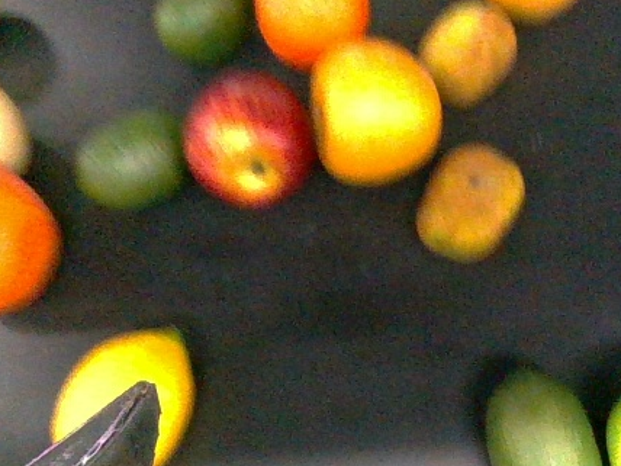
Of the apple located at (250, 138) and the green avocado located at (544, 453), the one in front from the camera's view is the green avocado.
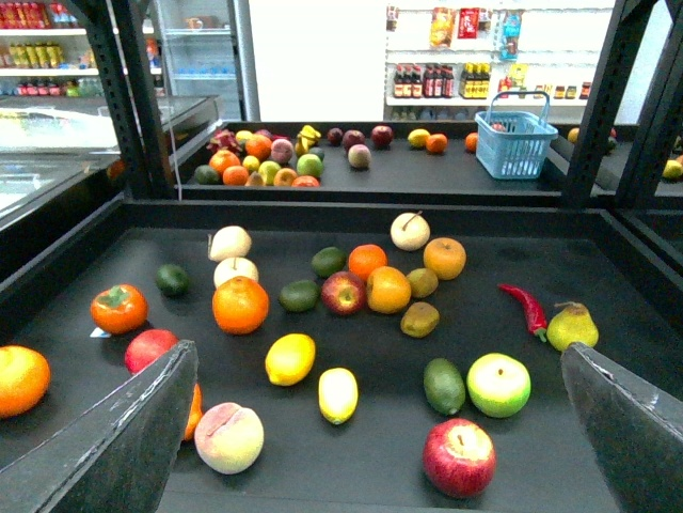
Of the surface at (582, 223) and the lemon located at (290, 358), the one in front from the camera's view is the lemon located at (290, 358).
